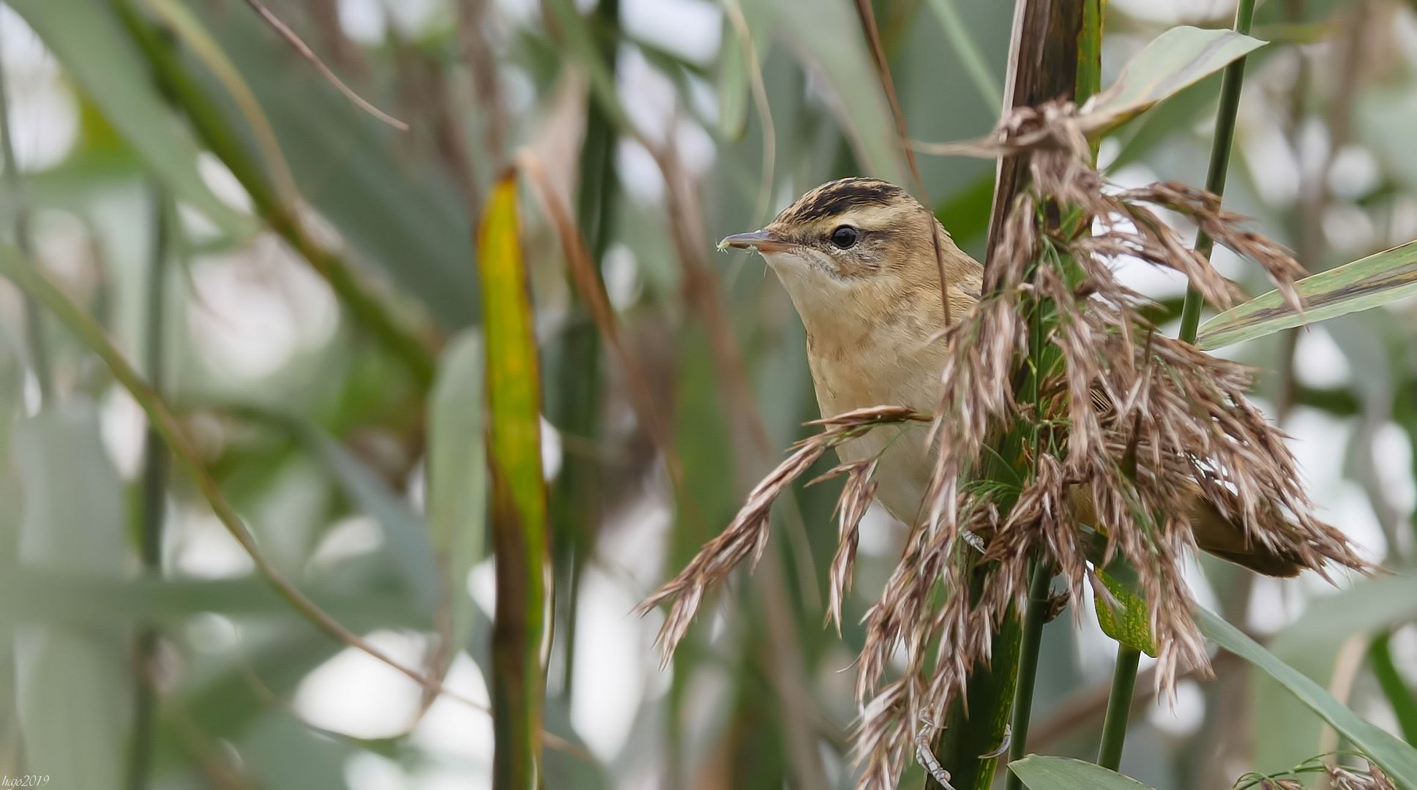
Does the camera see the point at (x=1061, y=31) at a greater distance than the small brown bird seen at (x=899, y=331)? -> no
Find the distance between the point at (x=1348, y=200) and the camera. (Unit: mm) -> It's about 347 mm away.
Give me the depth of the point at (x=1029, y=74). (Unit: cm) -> 17.6 cm.
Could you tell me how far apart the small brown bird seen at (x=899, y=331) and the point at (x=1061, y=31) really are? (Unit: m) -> Estimated: 0.110 m.
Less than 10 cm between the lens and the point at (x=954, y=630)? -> no
